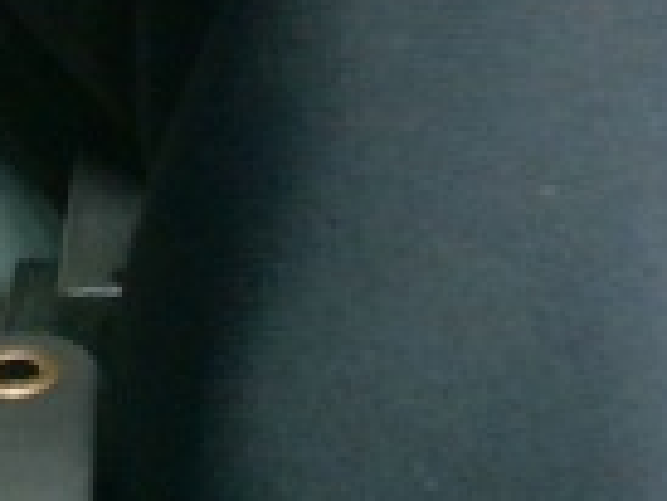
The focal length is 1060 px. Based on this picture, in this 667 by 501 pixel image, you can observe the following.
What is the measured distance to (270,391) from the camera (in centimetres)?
6.2

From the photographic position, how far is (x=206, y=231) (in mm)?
64

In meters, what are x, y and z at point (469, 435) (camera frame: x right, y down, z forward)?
(0.007, 0.010, 0.063)

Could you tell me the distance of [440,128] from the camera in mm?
62

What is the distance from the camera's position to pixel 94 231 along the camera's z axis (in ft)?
0.324

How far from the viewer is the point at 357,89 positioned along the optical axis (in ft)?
0.200

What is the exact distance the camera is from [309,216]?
6.1 cm

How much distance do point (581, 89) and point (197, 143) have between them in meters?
0.023

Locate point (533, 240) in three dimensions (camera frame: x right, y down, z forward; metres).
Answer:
(0.011, -0.001, 0.062)

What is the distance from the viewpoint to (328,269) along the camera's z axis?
0.062 metres

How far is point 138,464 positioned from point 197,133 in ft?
0.071

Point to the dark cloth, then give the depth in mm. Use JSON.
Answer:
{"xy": [391, 36], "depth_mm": 61}

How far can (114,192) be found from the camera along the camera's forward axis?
0.101 metres
